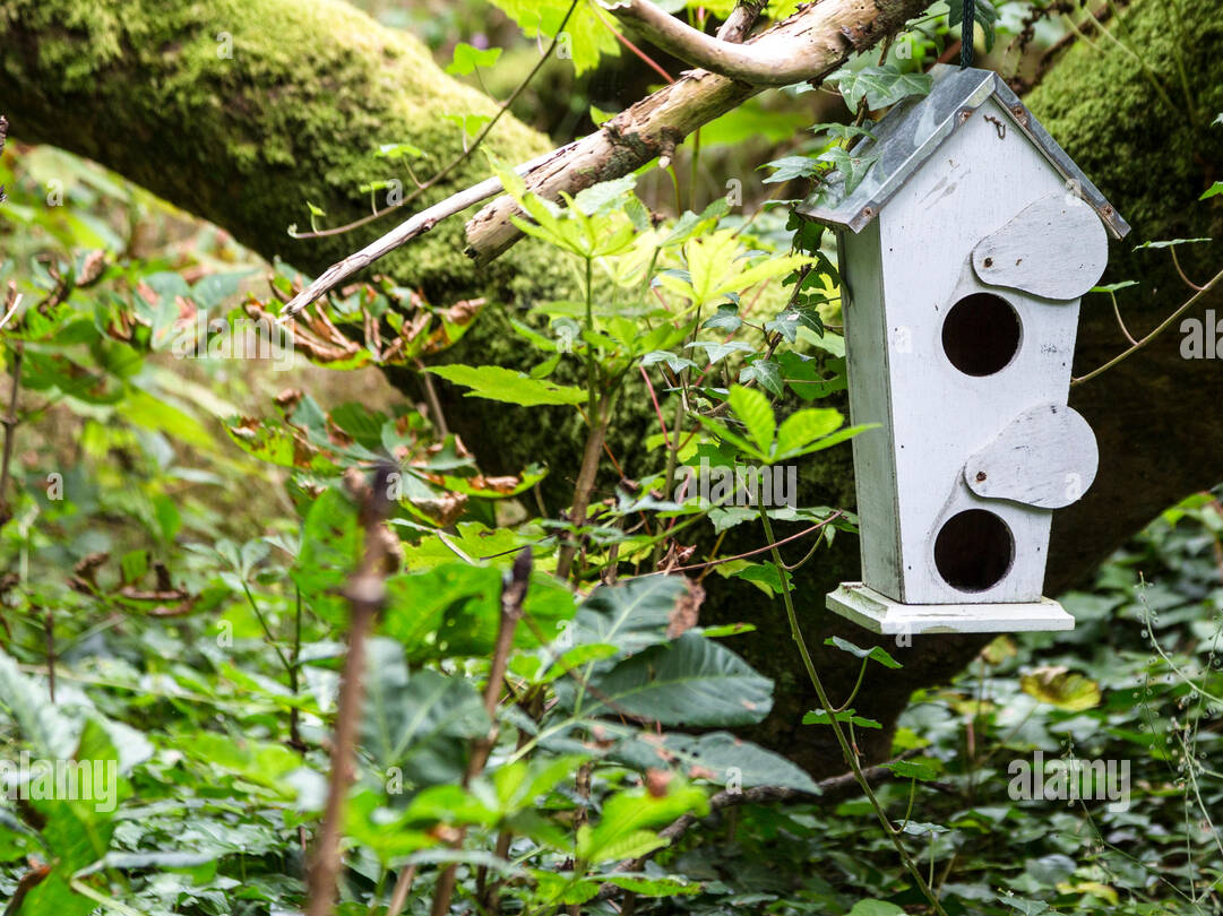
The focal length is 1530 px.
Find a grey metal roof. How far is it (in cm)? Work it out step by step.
Location: (927, 137)
Opposite edges: (798, 208), (1048, 135)
Size in pixels = √((1048 - 798)² + (208 - 135)²) = 260 px
Actual size ≈ 14.0 cm
Depth = focal length · actual size / size in pixels = 1530 · 14.0 / 260 = 82.4 cm
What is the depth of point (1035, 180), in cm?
84.4
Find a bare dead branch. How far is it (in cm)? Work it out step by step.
Location: (405, 235)
Opposite edges: (281, 309), (563, 147)
Size in pixels = √((563 - 281)² + (309 - 147)²) = 325 px
Actual size ≈ 17.2 cm
Depth = focal length · actual size / size in pixels = 1530 · 17.2 / 325 = 81.0 cm
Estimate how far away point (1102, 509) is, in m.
1.129
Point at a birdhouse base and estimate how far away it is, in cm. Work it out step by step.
Location: (945, 615)
Opposite edges: (829, 610), (1071, 621)
Size in pixels = √((1071 - 829)² + (621 - 610)²) = 242 px
Actual size ≈ 13.2 cm
Depth = focal length · actual size / size in pixels = 1530 · 13.2 / 242 = 83.5 cm
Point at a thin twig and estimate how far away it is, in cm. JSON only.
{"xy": [344, 733], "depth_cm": 55.3}
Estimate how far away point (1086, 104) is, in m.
1.067
